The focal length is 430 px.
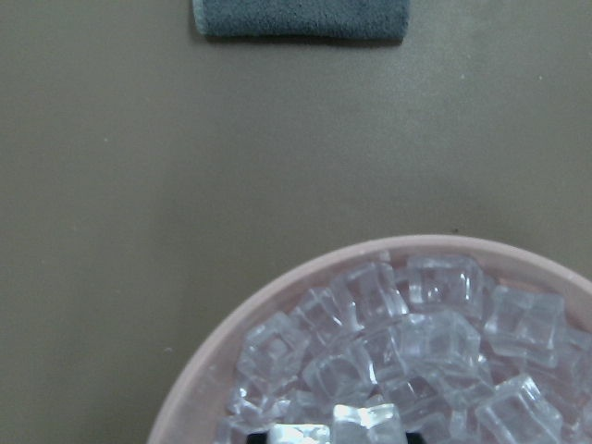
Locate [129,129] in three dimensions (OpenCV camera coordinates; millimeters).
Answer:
(-97, -53, 248)

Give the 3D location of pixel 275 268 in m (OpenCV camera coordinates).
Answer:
(-0.013, 0.027, 0.243)

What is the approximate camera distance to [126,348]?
0.780ft

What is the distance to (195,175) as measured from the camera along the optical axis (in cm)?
24.6

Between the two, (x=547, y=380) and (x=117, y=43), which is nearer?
(x=547, y=380)

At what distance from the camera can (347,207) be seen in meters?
0.246

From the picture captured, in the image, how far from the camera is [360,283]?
0.560 feet

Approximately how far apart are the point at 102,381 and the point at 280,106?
0.184m

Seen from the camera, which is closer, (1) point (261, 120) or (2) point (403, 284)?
(2) point (403, 284)

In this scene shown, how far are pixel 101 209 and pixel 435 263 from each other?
184mm

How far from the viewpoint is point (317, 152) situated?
0.815 feet

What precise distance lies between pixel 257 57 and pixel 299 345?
16.7 cm

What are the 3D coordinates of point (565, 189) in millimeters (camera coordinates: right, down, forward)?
(157, -18, 249)

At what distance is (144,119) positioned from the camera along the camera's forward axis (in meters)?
0.249

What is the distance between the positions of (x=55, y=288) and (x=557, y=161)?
297mm

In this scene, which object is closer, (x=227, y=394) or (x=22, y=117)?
(x=227, y=394)

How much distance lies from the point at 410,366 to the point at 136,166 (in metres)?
0.180

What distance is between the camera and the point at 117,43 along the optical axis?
0.826ft

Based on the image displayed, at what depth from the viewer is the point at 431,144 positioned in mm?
250

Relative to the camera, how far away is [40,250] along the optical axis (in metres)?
0.241

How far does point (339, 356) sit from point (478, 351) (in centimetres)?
5.5
